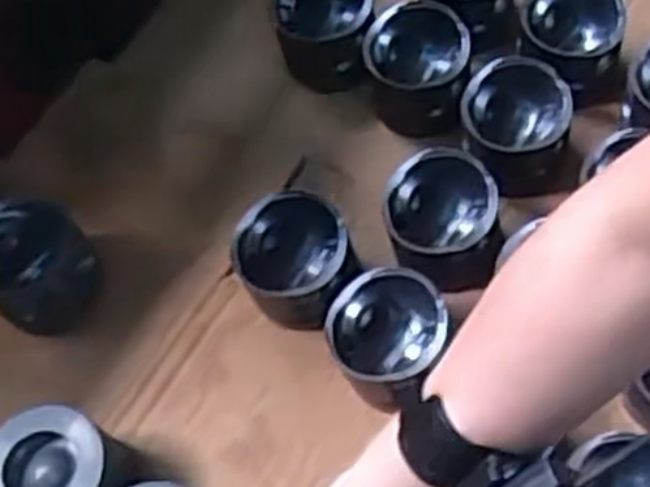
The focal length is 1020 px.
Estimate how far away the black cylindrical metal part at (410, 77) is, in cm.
85.2
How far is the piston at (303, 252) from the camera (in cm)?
77.9
